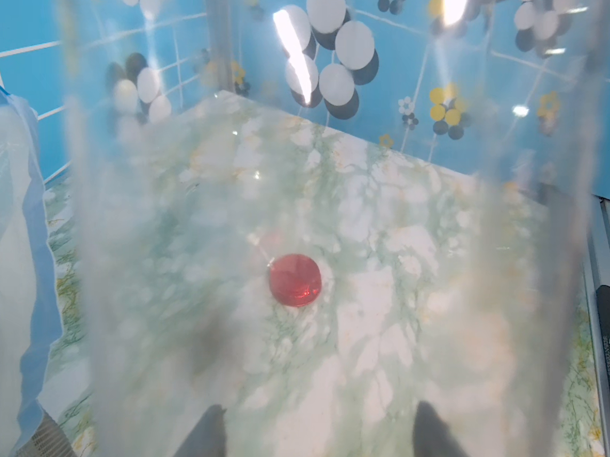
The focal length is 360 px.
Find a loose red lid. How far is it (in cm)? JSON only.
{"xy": [294, 280], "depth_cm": 43.1}
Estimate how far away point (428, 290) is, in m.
0.445
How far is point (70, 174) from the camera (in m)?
0.544
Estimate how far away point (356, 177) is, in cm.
61.1
